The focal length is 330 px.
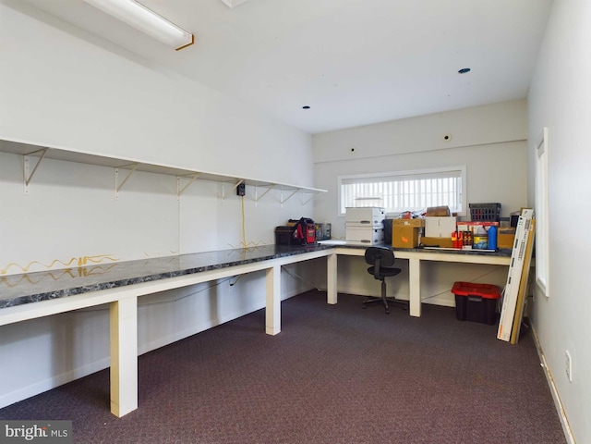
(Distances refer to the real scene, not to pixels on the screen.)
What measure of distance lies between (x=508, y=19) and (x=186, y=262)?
9.96 ft

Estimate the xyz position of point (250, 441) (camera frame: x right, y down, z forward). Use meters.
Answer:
(-0.24, 1.17, 1.73)

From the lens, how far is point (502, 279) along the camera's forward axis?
4.00 metres

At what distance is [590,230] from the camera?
133 cm

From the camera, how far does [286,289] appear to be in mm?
4746

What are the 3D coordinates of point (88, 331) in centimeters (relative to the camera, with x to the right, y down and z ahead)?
(-159, 84, 250)

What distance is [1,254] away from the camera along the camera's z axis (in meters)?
2.06

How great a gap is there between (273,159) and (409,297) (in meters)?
2.57

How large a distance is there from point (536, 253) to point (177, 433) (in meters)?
3.38

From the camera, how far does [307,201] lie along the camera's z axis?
17.2 feet

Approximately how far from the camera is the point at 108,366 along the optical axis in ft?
8.58

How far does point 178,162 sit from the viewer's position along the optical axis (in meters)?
3.20

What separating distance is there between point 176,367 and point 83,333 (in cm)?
74

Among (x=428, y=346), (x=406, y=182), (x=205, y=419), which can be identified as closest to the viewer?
(x=205, y=419)

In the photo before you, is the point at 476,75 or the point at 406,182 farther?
the point at 406,182

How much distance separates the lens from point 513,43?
2.63m

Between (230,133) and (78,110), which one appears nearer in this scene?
(78,110)

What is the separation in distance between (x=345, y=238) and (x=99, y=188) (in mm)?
3254

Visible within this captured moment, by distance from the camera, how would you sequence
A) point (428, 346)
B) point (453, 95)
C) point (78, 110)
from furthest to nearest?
point (453, 95) > point (428, 346) > point (78, 110)

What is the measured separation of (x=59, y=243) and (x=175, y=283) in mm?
893

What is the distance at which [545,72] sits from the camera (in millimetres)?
2502

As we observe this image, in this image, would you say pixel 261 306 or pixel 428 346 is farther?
pixel 261 306

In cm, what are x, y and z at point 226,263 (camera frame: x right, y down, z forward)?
(-56, 34, 267)
